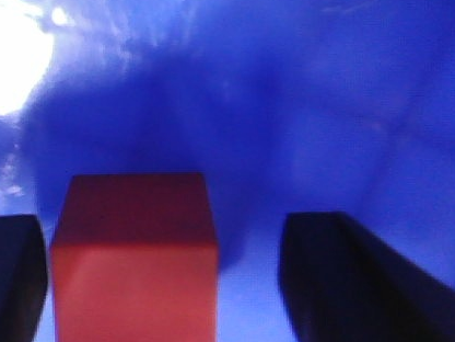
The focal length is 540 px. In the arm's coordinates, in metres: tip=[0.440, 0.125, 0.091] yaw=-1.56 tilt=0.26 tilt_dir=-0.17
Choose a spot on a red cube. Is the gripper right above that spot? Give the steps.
Red cube: at (135, 289)
Going straight down, the gripper lands at: (152, 241)
Offset right in the image ≈ -0.004 m
Offset up in the image ≈ -0.009 m
Image right, in the arm's axes = (cos(yaw), sin(yaw)) = (cos(-1.56), sin(-1.56)) = (0.011, -1.000)
Image up, in the arm's axes = (-sin(yaw), cos(yaw)) = (1.000, 0.011)
Move = offset right · image right + offset up · image up = -0.004 · (0.011, -1.000) + (-0.009) · (1.000, 0.011) = (-0.009, 0.004) m
New position = tip + move = (0.440, 0.125) + (-0.009, 0.004) = (0.431, 0.129) m
Distance to move = √((-0.009)² + 0.004²) = 0.010 m
Lined up (within 0.02 m)? 0.010 < 0.02, so yes
